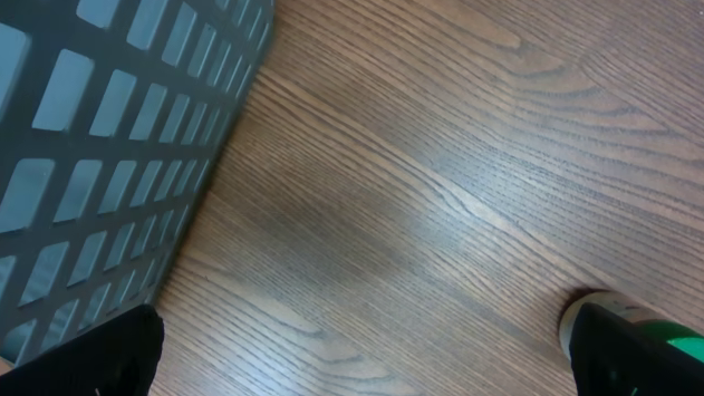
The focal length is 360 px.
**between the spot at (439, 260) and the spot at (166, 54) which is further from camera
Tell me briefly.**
Looks like the spot at (439, 260).

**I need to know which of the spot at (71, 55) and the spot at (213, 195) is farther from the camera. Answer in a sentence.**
The spot at (213, 195) is deeper.

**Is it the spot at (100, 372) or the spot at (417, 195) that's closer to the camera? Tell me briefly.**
the spot at (100, 372)

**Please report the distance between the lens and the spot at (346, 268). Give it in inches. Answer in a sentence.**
The spot at (346, 268) sits about 11.9 in away.

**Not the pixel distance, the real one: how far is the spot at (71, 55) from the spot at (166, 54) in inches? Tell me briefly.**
Just about 1.9 in.

